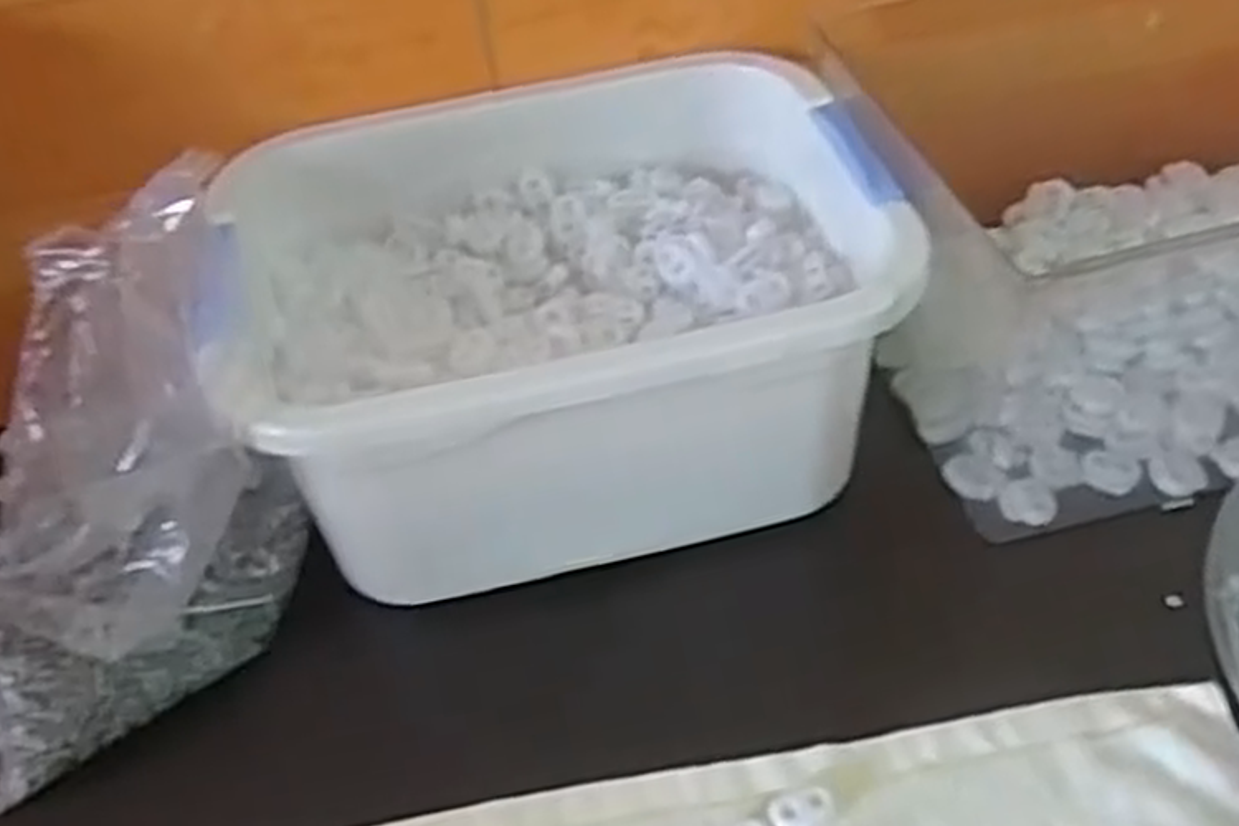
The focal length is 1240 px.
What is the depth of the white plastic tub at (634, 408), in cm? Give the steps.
Edge pixels: (249, 422), (922, 292)
Physical size: about 27.6 cm
Apparent size = sqrt((922 - 249)^2 + (422 - 292)^2) = 685 px
Distance from the camera = focal length * physical size / apparent size = 1240 * 27.6 / 685 = 50.0 cm
